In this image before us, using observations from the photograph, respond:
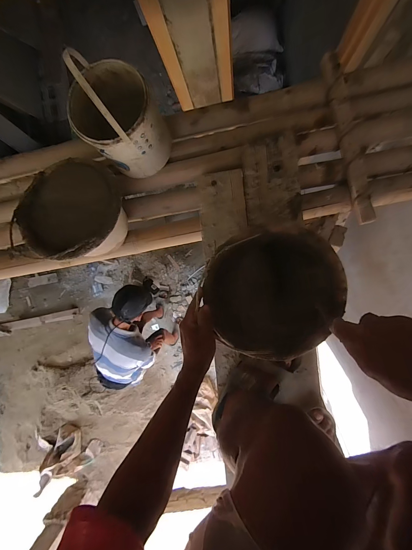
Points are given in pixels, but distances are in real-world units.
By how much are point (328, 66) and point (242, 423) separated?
2.695 ft

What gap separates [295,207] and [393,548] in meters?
0.577

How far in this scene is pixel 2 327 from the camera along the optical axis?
2.177 meters

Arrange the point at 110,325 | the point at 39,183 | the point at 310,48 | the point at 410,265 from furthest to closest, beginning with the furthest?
1. the point at 310,48
2. the point at 110,325
3. the point at 410,265
4. the point at 39,183

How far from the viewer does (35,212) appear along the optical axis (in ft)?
2.137

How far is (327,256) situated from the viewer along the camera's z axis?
0.487 meters

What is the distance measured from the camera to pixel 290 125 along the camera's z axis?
742mm

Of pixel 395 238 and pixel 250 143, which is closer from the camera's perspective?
pixel 250 143

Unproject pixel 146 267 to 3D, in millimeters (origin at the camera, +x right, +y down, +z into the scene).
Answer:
(-640, -81, 2900)

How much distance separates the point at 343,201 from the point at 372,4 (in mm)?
637

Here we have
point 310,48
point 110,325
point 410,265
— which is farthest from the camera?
point 310,48

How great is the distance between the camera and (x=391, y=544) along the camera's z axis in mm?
299

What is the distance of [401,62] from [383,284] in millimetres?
796

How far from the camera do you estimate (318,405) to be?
2.037 feet

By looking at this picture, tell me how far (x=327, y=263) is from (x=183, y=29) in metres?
0.785

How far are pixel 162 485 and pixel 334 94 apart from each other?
0.888m

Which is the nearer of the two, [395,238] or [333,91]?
[333,91]

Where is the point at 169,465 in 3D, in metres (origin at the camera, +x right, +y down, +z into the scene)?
(-0.053, 0.280, 0.396)

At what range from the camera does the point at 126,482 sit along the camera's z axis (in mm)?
354

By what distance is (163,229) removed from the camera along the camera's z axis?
2.630ft

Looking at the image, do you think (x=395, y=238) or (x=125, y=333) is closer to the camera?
(x=395, y=238)

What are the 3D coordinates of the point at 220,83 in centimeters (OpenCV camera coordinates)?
(5.6, -72.1, 101.5)

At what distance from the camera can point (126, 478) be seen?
1.172 feet
